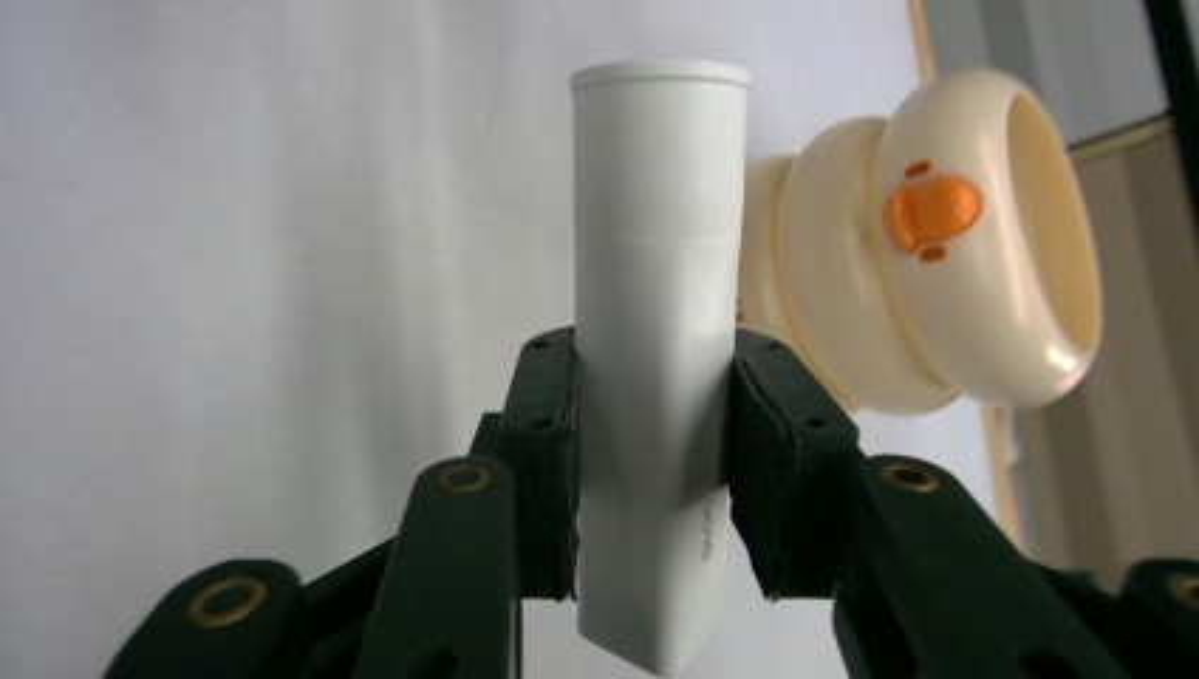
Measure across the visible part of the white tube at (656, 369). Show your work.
Physical size ~ 2.2 cm
Endpoints: (581, 369), (728, 369)
Size in pixels = 728 - 581 = 147 px
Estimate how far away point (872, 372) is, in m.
0.18
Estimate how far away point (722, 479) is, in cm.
9.4
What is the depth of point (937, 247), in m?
0.15
